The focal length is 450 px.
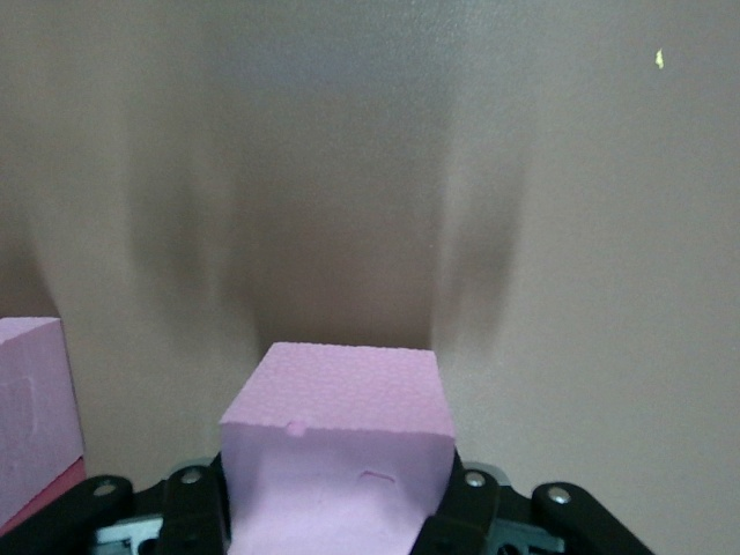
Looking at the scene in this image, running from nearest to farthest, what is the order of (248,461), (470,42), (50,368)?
(248,461)
(470,42)
(50,368)

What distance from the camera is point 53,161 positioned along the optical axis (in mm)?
165

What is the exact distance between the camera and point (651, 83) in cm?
15.4

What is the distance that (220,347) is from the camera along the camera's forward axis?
181 millimetres

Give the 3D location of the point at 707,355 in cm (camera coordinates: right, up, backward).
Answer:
(13.2, -2.9, -17.6)

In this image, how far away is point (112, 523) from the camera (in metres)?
0.10

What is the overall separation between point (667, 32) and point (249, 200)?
6.16 inches

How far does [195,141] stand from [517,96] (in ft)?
0.38

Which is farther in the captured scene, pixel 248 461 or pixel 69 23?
pixel 69 23

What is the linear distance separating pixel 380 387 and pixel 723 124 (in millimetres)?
151

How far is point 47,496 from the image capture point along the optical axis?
0.574ft

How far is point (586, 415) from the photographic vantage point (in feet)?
0.60

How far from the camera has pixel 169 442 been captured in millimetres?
191

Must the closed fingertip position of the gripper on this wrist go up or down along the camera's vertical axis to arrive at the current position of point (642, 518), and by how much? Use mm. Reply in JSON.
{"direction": "down", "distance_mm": 41}

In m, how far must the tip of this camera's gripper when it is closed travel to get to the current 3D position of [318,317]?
0.05

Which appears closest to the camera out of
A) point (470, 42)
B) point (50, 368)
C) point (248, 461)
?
point (248, 461)

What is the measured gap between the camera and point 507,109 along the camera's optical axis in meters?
0.16

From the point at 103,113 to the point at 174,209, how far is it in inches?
1.63

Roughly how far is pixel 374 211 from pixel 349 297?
1.36 inches

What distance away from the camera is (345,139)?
161mm

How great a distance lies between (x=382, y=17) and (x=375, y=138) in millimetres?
40

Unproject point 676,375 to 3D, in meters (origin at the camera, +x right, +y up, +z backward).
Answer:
(0.122, -0.037, -0.178)

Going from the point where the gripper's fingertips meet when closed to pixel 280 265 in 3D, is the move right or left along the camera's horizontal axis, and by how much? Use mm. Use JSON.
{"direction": "left", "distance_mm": 25}

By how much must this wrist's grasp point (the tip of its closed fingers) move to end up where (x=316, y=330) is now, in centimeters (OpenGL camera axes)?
(-1.2, 4.3, -1.4)

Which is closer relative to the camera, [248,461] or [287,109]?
[248,461]

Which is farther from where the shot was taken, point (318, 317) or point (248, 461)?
point (318, 317)

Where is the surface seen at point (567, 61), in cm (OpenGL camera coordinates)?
(6.7, 7.6, -15.3)
